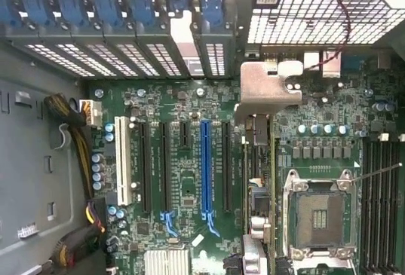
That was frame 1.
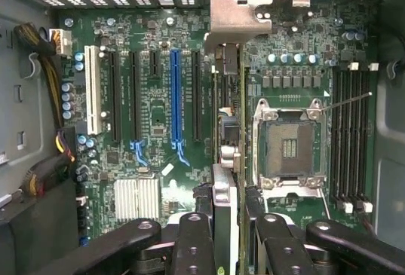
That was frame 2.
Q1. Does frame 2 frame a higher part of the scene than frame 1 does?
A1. no

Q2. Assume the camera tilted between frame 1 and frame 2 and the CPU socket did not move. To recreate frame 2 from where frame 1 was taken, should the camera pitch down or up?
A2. down

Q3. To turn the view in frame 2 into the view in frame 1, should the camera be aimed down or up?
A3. up

